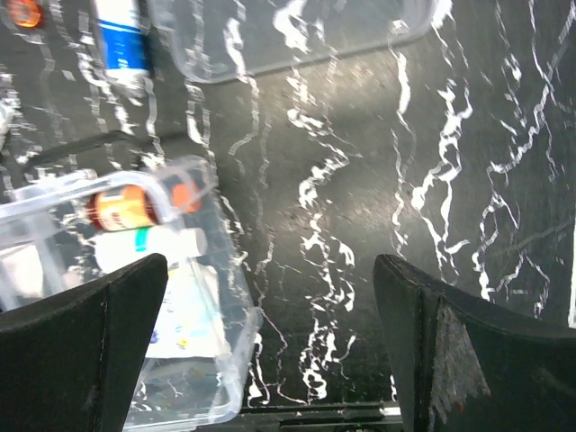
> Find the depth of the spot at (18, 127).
362 mm.
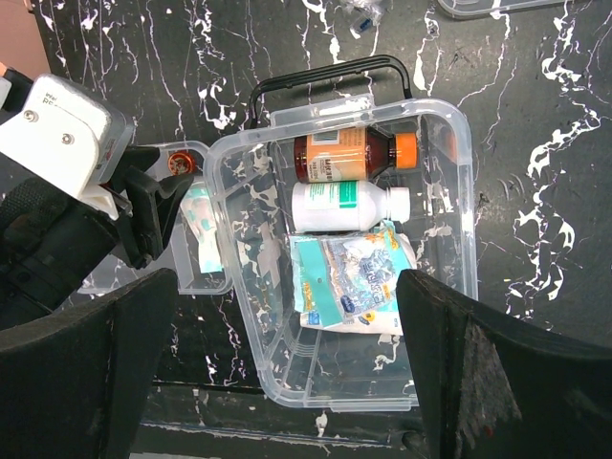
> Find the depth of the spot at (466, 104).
315 mm.
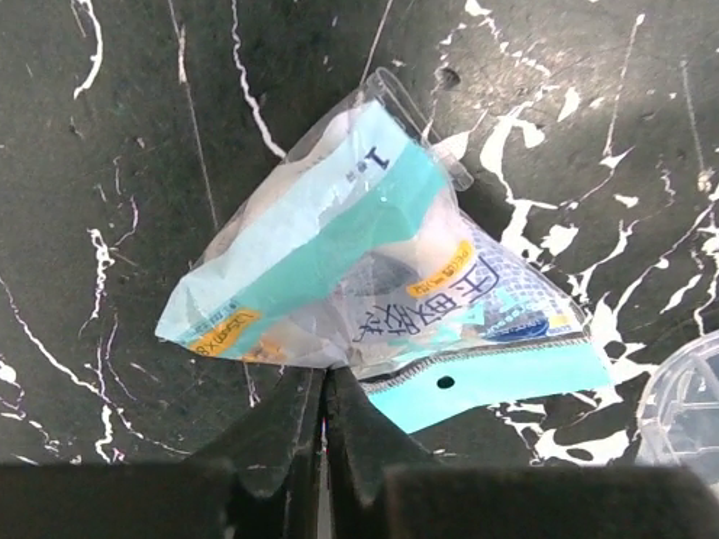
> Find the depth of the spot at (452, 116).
111 mm.
